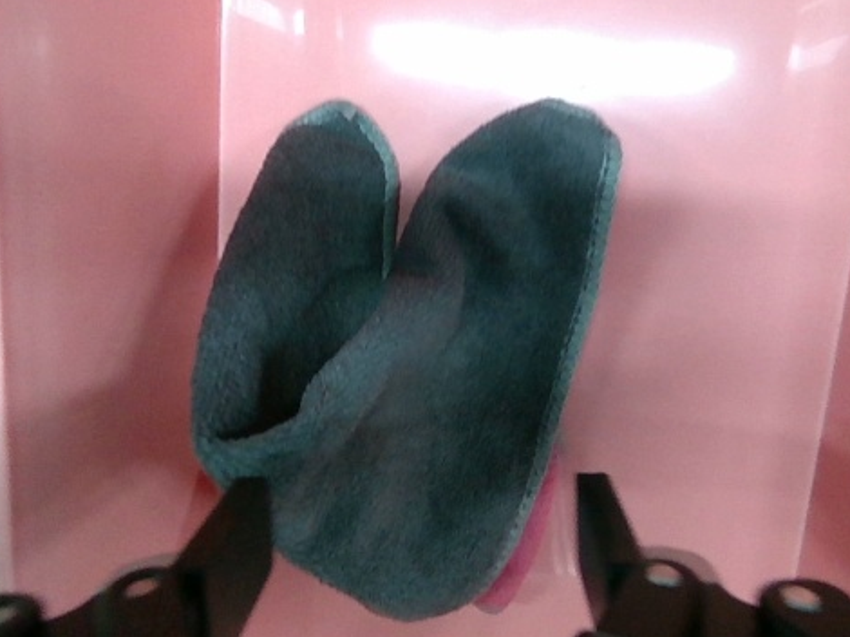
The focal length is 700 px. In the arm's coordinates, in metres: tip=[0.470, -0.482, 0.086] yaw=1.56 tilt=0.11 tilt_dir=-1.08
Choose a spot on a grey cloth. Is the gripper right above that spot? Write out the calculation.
Grey cloth: pixel (404, 471)
Going straight down, the gripper lands at: (435, 461)
Offset right in the image ≈ -0.008 m
Offset up in the image ≈ -0.002 m
Image right, in the arm's axes = (cos(yaw), sin(yaw)) = (cos(1.56), sin(1.56)) = (0.011, 1.000)
Image up, in the arm's axes = (-sin(yaw), cos(yaw)) = (-1.000, 0.011)
Move = offset right · image right + offset up · image up = -0.008 · (0.011, 1.000) + (-0.002) · (-1.000, 0.011) = (0.002, -0.008) m
New position = tip + move = (0.470, -0.482) + (0.002, -0.008) = (0.472, -0.490) m
Distance to move = √(0.002² + (-0.008)²) = 0.008 m
Lined up (within 0.02 m)? 0.008 < 0.02, so yes
